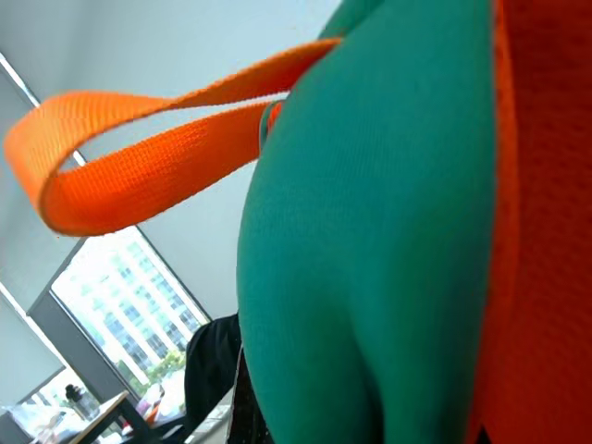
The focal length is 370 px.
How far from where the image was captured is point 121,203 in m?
0.08

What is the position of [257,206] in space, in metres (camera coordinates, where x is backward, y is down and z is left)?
(-0.066, -0.003, 0.006)

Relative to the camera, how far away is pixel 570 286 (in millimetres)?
70

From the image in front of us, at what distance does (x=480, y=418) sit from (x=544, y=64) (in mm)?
64

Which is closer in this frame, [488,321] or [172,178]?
[488,321]

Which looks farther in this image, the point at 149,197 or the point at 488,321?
the point at 149,197

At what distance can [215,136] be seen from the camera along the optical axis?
8.3cm

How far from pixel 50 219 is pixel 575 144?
106 mm

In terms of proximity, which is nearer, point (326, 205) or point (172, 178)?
point (326, 205)

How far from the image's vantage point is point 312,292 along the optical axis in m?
0.06

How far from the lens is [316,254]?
2.40 inches

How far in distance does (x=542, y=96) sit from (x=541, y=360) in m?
0.05

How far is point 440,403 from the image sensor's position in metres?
0.06

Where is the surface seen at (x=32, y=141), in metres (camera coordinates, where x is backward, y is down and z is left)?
(-0.076, -0.017, 0.055)

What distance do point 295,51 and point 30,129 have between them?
5.9cm

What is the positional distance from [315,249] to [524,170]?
0.145 feet

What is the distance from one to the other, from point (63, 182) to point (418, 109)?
0.07 metres

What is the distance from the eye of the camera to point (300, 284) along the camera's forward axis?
6.2 cm

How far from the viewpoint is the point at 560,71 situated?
6.5cm

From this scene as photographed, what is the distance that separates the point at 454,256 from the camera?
0.178ft

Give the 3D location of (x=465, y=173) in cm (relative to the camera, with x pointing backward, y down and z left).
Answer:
(-5.2, -0.7, -2.5)
